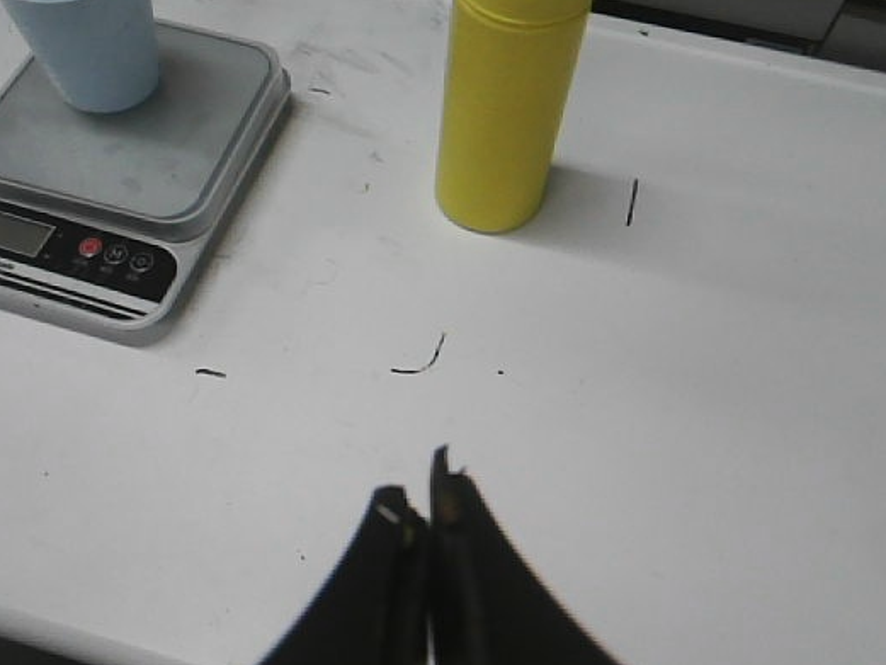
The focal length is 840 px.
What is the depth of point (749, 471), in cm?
40.7
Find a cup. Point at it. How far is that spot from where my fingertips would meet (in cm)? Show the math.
Where the fingertips would meet: at (433, 545), depth ≈ 11.7 cm
Cup: at (73, 21), depth ≈ 40.2 cm
Ahead = object depth - fingertip depth = 40.2 - 11.7 = 28.5 cm
Right of the fingertips ≈ -16.4 cm
Down from the fingertips ≈ -17.2 cm
Total distance = √(ahead² + right² + down²) = √(28.5² + (-16.4)² + (-17.2)²) = 37.1 cm
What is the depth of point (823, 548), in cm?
38.7
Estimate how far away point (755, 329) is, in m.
0.45
